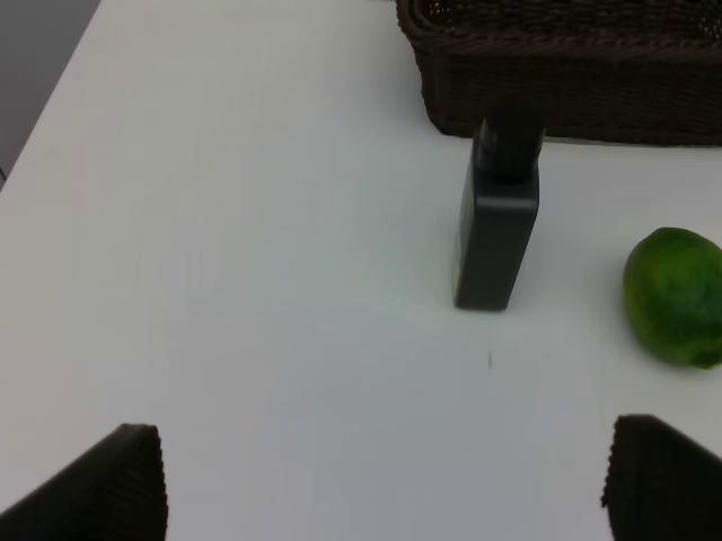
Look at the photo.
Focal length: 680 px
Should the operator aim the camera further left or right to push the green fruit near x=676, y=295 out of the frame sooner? left
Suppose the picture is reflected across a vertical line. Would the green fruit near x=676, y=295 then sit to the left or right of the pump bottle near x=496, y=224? left
